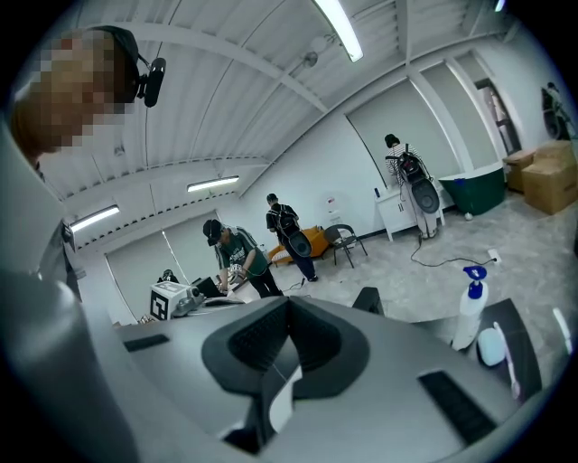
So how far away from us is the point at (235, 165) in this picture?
Around 2.52 m.
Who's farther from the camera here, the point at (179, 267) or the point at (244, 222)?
The point at (244, 222).
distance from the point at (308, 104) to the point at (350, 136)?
Around 0.96 m.
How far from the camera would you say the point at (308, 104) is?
Around 1.88 m.
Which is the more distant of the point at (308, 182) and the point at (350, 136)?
The point at (308, 182).
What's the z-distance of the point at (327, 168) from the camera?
Around 2.60 m.
